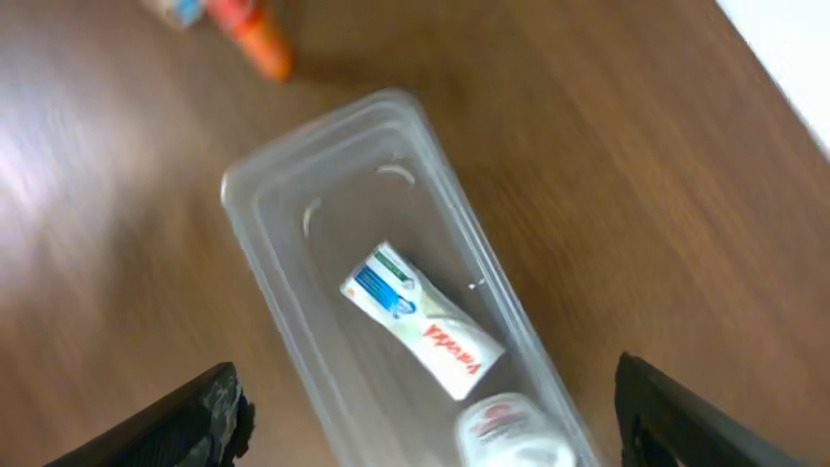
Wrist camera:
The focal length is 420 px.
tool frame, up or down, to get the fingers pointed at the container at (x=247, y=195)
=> down
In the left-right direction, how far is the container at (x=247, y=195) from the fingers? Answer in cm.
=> left: 13.9 centimetres
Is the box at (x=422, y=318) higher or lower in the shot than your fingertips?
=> higher
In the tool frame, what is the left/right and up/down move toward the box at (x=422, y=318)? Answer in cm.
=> right: 0.7 centimetres / down: 11.1 centimetres
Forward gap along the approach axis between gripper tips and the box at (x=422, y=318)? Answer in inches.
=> about 7.0 inches
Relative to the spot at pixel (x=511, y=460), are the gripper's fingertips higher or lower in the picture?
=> higher
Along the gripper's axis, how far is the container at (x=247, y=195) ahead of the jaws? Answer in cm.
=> about 25.9 centimetres
